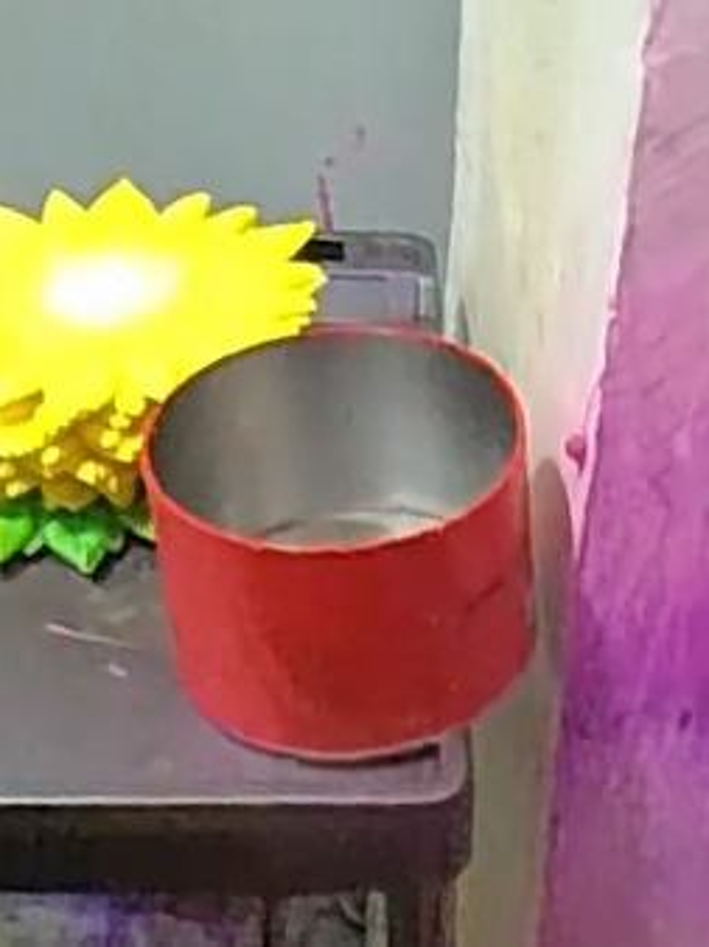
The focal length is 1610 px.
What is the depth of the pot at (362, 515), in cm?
57.2
